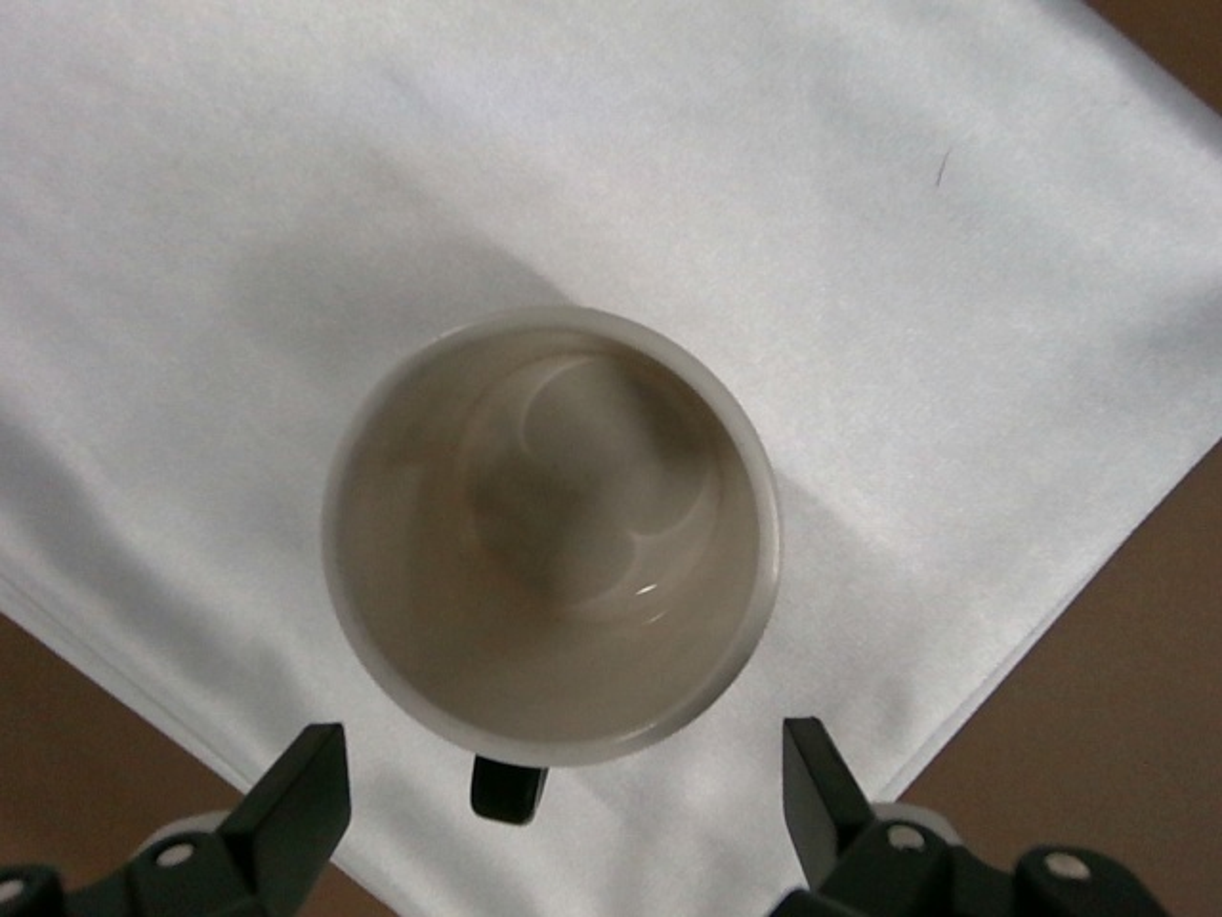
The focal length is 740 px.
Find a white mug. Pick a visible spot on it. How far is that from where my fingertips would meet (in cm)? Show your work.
Where the fingertips would meet: at (566, 730), depth ~ 16.4 cm
White mug: at (550, 530), depth ~ 23.2 cm
Forward = object depth - fingertip depth = 23.2 - 16.4 = 6.8 cm
Right of the fingertips ~ -0.9 cm
Down from the fingertips ~ -3.8 cm
Total distance = sqrt(forward**2 + right**2 + down**2) = sqrt(6.8**2 + (-0.9)**2 + (-3.8)**2) = 7.8 cm
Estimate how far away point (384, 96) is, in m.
0.226
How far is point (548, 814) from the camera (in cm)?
23.7
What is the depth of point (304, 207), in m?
0.229
